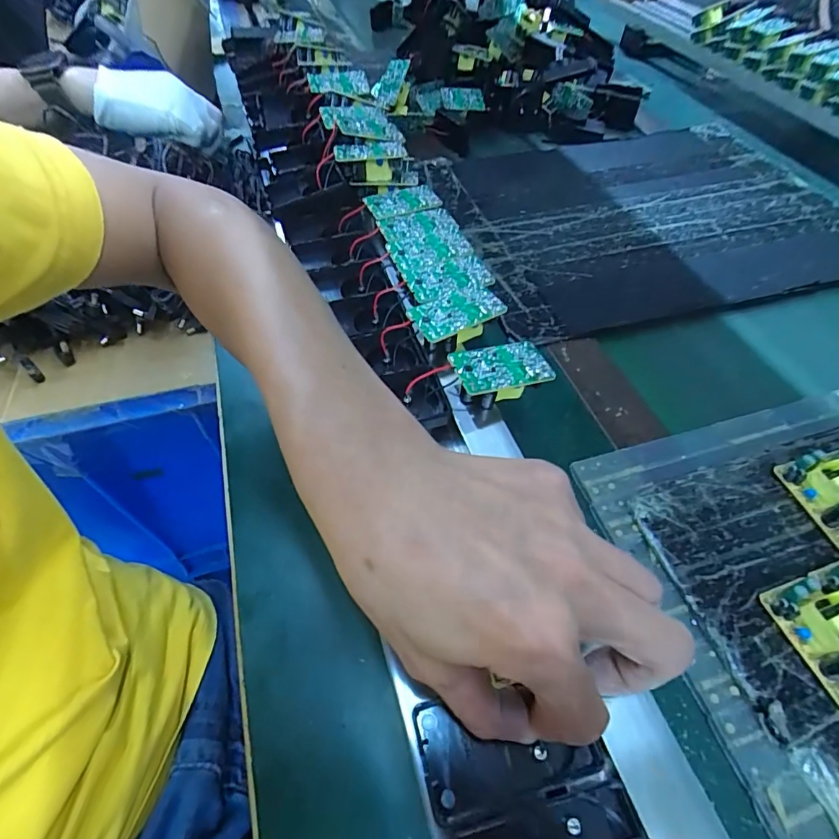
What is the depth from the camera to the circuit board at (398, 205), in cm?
41.6
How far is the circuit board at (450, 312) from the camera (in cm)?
33.0
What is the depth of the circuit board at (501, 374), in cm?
30.8
